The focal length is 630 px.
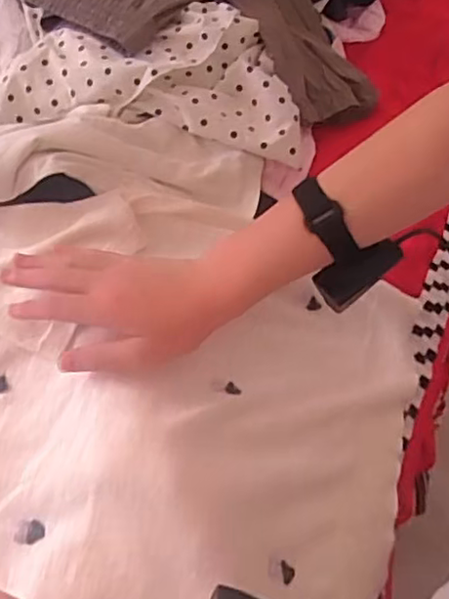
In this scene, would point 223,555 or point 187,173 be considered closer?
point 223,555

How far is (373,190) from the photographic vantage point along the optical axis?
0.456 meters

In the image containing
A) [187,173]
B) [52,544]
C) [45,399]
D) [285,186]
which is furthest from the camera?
[285,186]

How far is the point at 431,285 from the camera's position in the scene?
0.661 metres

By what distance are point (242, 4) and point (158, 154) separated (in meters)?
0.236

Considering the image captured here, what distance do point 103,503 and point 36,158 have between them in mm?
287

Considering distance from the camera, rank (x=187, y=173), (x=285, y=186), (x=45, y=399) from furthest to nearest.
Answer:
(x=285, y=186)
(x=187, y=173)
(x=45, y=399)

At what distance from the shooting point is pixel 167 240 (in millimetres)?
583

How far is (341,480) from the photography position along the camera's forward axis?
536mm

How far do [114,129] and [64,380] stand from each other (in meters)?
0.245

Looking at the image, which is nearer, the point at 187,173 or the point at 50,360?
the point at 50,360

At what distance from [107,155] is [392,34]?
515 mm

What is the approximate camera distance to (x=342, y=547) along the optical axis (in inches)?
20.68

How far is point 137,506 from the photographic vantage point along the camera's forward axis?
17.96 inches

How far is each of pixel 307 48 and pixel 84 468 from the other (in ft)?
1.758

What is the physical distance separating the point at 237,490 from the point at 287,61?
0.472m

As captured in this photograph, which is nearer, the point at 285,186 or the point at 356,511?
the point at 356,511

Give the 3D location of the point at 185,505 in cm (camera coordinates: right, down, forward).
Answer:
(-2.6, 13.1, 46.5)

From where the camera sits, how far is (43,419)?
515 mm

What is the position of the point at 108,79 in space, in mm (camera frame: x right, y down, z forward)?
(-123, -233, 631)

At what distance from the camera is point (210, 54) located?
25.48 inches

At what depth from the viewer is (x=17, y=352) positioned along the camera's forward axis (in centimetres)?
54.0

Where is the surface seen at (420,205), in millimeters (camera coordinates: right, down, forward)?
(146, -71, 465)
